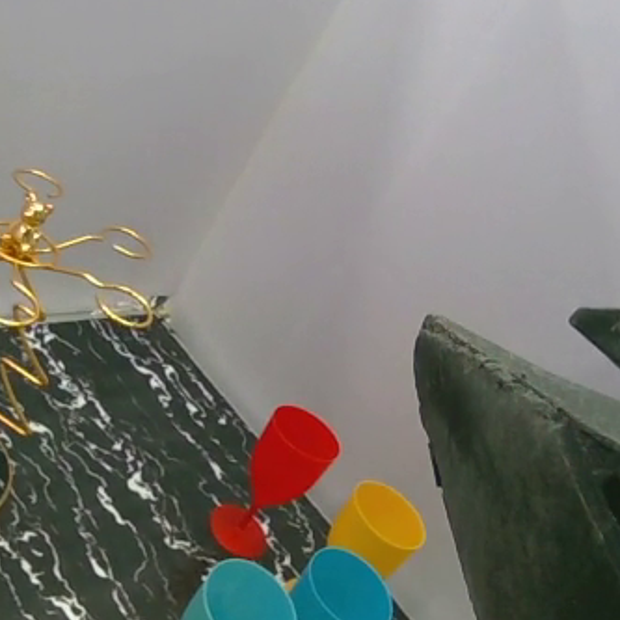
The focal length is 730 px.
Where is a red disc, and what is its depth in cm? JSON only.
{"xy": [241, 535], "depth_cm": 85.3}
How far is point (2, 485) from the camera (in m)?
0.75
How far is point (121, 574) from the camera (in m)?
0.74
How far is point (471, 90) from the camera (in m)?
0.87
